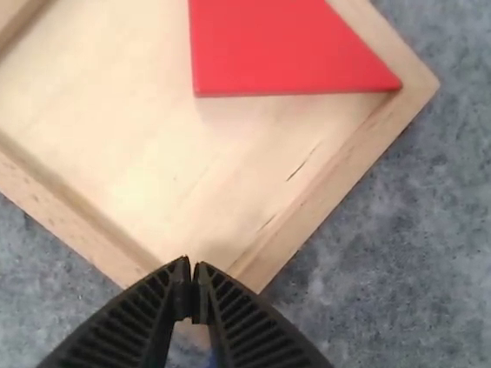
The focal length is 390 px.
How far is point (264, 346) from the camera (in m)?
0.089
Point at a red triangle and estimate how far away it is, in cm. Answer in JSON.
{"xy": [282, 47], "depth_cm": 12.4}
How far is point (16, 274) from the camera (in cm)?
13.1
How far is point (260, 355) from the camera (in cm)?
8.7
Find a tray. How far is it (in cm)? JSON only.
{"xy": [40, 200], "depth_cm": 12.2}
